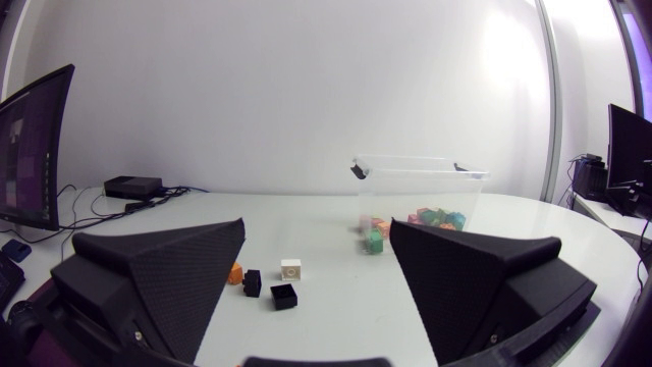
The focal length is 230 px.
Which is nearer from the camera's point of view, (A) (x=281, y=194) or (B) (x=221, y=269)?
(B) (x=221, y=269)

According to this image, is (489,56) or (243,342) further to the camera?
(489,56)

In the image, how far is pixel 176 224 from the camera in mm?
499

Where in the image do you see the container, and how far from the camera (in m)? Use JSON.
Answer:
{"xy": [418, 177], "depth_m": 0.376}

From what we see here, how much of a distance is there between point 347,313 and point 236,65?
0.779 meters

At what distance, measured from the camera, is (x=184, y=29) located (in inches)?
26.23

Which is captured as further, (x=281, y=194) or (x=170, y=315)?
(x=281, y=194)

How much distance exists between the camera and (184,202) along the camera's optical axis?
663 mm

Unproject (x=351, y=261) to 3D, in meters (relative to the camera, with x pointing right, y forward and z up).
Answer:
(0.067, 0.409, -0.181)

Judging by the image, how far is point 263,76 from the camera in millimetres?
732

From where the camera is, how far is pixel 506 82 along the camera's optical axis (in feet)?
2.571

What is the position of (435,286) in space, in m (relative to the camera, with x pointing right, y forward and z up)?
(0.040, 0.062, -0.040)

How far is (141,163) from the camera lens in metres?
0.756

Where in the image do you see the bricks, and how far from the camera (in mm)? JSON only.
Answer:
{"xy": [283, 297], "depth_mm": 283}

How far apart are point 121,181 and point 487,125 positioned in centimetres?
153.8

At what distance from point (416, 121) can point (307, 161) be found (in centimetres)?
43.2

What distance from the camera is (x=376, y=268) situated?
15.06 inches

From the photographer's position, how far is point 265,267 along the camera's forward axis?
0.378 meters

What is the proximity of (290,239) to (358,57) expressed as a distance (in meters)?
0.629
